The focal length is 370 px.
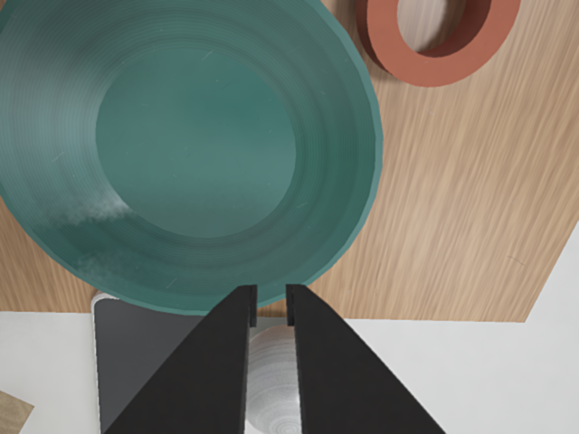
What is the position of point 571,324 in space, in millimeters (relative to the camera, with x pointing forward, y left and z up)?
(234, -176, -67)

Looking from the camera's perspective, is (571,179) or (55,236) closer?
(55,236)

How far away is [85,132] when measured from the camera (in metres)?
0.155

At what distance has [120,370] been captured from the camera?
0.223 m

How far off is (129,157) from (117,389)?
6.02 inches

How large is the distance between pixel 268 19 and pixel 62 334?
205 millimetres

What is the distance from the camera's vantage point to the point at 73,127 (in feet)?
0.498

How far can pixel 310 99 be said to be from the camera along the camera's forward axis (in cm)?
14.8

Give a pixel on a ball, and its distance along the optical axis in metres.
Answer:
(273,382), 0.177 metres

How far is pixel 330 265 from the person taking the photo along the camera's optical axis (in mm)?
173

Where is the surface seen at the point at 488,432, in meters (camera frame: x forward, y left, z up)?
(0.290, -0.154, -0.167)

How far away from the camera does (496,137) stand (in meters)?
0.171

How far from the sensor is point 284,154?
165 millimetres

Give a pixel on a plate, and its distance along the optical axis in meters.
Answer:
(186, 144), 0.161 meters

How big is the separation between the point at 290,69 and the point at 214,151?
4.8cm

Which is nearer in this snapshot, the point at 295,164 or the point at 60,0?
the point at 60,0

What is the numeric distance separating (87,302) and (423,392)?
0.739 ft

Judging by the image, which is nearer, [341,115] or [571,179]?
[341,115]

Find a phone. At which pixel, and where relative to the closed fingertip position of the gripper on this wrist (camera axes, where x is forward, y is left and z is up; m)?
(129, 350), offset (0.101, 0.086, -0.055)

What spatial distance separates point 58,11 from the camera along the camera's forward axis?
0.402 feet
